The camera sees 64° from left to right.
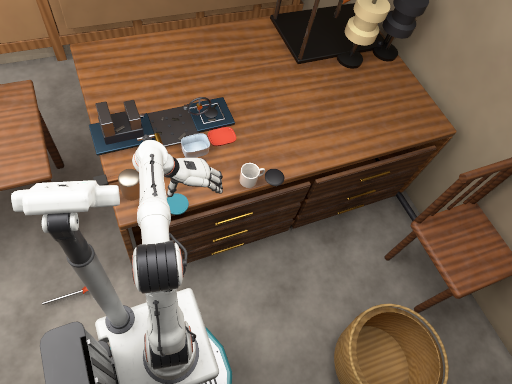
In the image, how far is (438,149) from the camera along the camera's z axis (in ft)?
7.912

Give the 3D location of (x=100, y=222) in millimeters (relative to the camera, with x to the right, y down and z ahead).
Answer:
(-960, 188, 2509)

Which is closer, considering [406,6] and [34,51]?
[406,6]

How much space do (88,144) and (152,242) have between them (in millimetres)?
2174

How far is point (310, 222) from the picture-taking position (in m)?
2.536

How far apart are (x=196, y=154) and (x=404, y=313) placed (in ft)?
4.465

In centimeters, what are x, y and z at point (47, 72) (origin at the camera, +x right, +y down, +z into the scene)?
(-156.2, -89.5, 304.4)

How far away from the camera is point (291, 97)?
2.225 metres

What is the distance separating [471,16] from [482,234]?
117.3cm

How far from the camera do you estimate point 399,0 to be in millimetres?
2187

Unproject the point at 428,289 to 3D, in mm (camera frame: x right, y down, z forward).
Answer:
(1103, 624, 2598)

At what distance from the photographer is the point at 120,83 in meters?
2.101

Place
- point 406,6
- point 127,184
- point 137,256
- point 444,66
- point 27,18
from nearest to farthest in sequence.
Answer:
point 137,256, point 127,184, point 406,6, point 444,66, point 27,18

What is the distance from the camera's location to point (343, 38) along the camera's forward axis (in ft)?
8.193

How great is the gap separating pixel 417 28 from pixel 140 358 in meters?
2.344

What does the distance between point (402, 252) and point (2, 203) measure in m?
2.555

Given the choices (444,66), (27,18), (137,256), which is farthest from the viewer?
(27,18)

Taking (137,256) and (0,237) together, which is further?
(0,237)

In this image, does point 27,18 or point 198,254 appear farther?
point 27,18

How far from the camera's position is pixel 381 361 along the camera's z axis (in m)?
2.320

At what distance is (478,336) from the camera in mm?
2488

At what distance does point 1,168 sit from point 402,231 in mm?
2382

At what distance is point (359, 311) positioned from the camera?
2460mm
